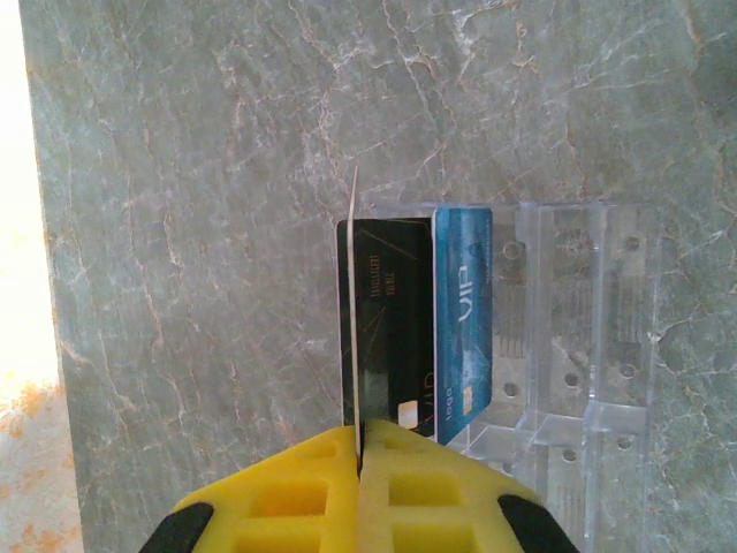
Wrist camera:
Where along the depth axis is the spot at pixel <271, 380>, counting from the camera, in m?
0.31

The spot at pixel <700, 464> and the spot at pixel <45, 80>: which is further from the camera?
spot at pixel <45, 80>

Measure the straight-line distance from the spot at pixel <45, 80> to the spot at pixel <270, 135>. Measure in m.
0.23

Please determine how far apart the spot at pixel <503, 366> and the spot at pixel <271, 380> are. Measure in m.
0.16

So how far away from us is the spot at pixel <270, 135> in this picture, in m?
0.29

the depth at the spot at pixel <618, 487>, in m?
0.23

